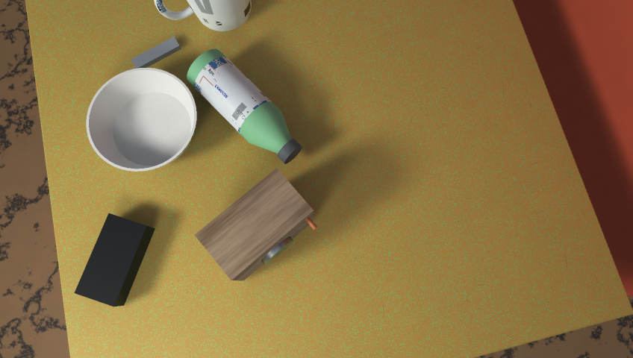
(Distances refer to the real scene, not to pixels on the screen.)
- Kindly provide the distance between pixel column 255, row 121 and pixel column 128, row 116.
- approximately 6.9 in
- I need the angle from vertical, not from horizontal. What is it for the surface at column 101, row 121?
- approximately 20°
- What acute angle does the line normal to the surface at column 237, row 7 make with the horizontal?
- approximately 6°
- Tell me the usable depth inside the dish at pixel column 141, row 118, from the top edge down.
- approximately 1.4 in
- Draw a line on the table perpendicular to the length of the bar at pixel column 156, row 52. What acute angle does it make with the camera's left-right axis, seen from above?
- approximately 55°
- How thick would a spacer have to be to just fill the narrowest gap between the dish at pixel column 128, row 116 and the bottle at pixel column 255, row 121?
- approximately 0.4 in
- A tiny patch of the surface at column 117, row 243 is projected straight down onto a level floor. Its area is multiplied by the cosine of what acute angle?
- approximately 0°
